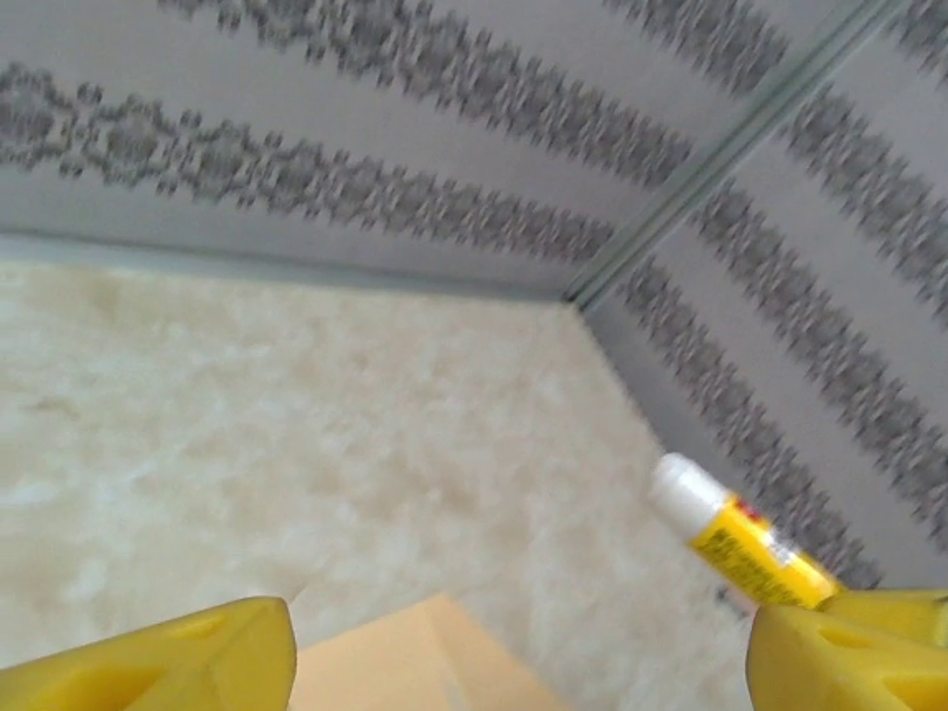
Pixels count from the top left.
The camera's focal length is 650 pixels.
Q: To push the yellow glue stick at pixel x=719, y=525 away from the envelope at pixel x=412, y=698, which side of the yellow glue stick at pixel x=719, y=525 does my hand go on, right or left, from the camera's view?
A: left
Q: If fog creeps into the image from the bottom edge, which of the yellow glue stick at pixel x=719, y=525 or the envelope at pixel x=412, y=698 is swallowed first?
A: the envelope
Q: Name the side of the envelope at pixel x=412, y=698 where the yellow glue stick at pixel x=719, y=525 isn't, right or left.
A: left
